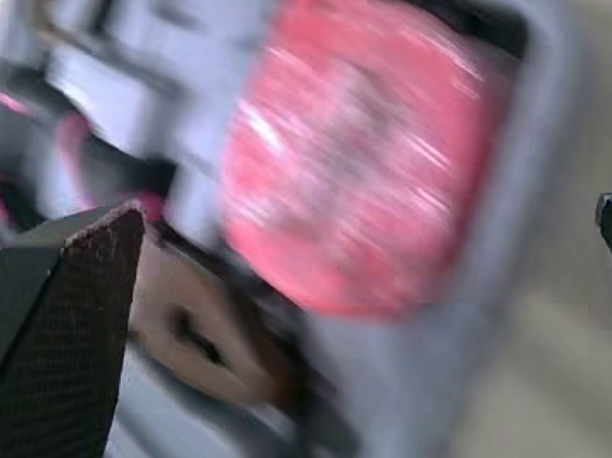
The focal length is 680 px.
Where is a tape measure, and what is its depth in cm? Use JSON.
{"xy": [355, 167], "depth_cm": 11.8}
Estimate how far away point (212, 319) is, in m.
0.14
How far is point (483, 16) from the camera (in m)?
0.11
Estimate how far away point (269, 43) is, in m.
0.14
